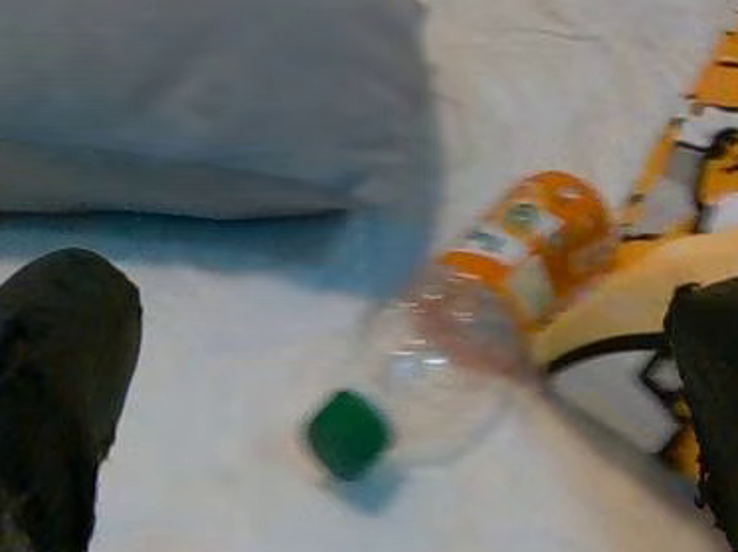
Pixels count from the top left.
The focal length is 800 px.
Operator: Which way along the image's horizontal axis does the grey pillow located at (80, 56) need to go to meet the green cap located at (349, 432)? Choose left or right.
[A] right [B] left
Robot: A
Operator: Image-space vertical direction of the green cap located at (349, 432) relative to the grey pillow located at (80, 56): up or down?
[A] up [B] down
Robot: B
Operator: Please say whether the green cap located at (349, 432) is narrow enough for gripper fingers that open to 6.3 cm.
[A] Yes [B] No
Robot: A
